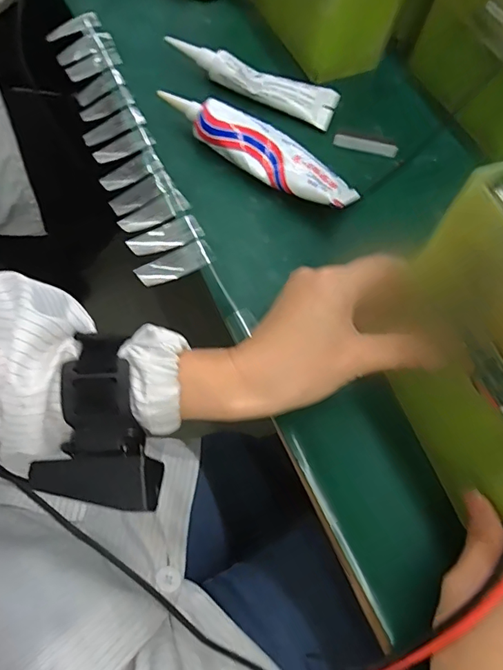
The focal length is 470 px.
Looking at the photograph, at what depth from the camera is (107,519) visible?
387 mm

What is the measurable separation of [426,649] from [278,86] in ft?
1.368

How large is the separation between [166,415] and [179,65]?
339mm

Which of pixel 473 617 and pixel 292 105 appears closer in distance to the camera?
pixel 473 617

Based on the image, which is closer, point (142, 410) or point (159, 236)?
point (142, 410)

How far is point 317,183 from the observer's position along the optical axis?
358 mm

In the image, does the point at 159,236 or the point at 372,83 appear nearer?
the point at 159,236

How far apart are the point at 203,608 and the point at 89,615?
98mm

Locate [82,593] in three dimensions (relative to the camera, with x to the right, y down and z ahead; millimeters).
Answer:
(-110, 169, 296)

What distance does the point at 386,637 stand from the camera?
24.9cm

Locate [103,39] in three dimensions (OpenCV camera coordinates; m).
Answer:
(-0.140, -0.277, 0.443)

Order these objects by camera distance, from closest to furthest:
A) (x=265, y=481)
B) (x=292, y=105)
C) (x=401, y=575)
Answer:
(x=401, y=575) < (x=292, y=105) < (x=265, y=481)

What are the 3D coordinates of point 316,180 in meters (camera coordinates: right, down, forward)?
(0.047, -0.114, 0.358)

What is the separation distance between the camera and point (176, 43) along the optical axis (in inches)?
16.66

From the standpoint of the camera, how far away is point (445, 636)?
0.223 metres

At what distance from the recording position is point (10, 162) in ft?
2.200

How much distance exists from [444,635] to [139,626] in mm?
195

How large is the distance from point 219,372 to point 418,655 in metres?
0.169

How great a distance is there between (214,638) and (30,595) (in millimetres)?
136

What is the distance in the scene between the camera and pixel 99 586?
0.307 meters

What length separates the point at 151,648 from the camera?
31.0 centimetres

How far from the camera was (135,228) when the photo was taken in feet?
1.181

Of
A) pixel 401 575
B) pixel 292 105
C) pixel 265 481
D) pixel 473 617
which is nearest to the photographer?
pixel 473 617
